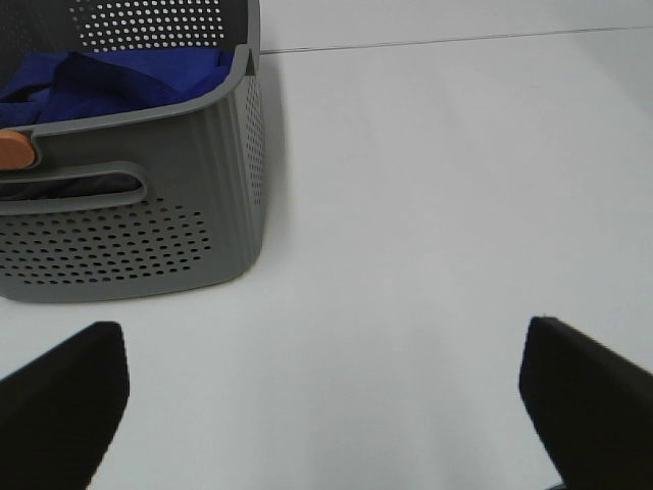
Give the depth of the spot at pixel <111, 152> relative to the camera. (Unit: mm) around 302 millimetres
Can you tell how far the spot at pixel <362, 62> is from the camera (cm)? around 67.8 centimetres
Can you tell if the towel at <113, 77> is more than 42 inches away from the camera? no
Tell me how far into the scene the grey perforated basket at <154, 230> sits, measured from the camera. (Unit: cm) around 36.4 centimetres
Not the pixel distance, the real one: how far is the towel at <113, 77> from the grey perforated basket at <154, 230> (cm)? around 17.8 centimetres
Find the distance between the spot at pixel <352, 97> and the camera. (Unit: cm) around 62.3 centimetres
